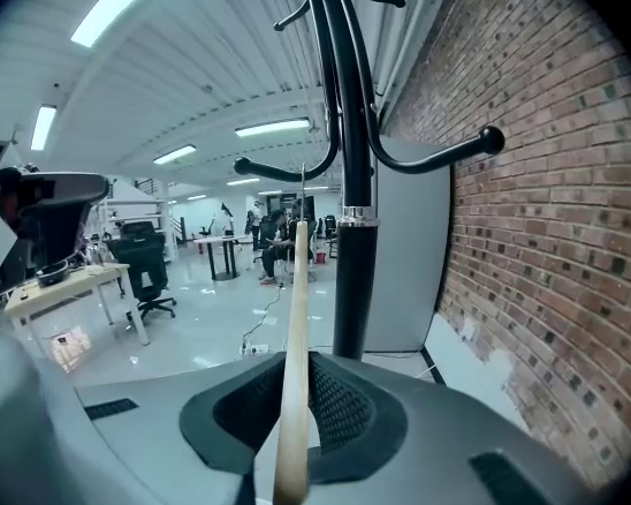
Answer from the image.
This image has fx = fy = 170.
* **lens-to-pole at (350,197) distance (feet):** 0.6
